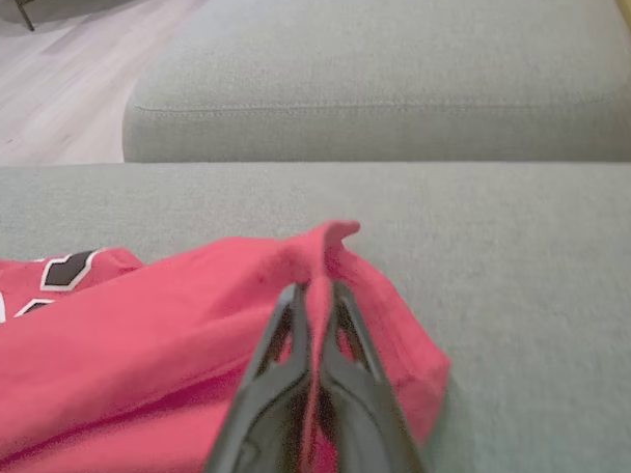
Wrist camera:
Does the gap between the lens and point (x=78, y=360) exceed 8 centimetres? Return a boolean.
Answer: True
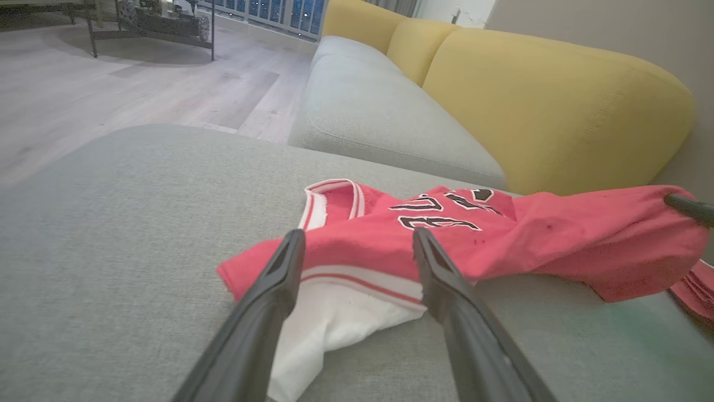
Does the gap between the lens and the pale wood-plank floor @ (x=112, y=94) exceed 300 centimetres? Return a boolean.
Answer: False
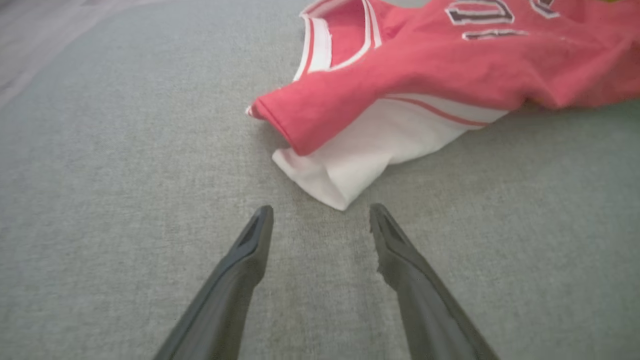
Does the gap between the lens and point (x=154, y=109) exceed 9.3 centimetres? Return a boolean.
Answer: True
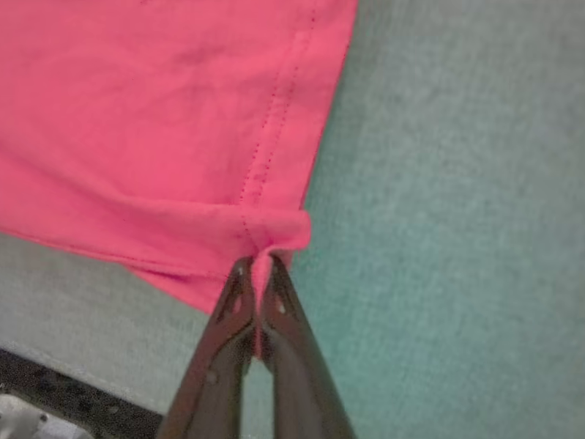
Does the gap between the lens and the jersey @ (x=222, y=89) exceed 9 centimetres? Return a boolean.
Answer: True
